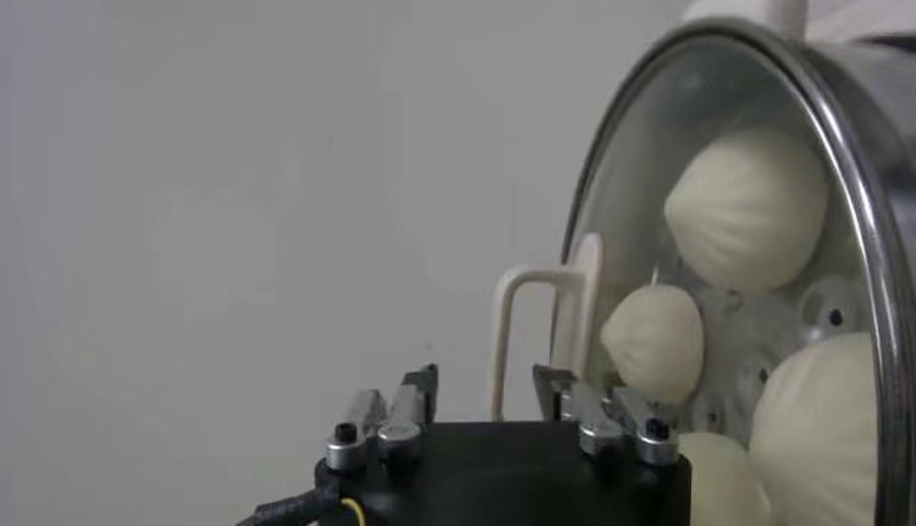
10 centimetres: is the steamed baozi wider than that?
nope
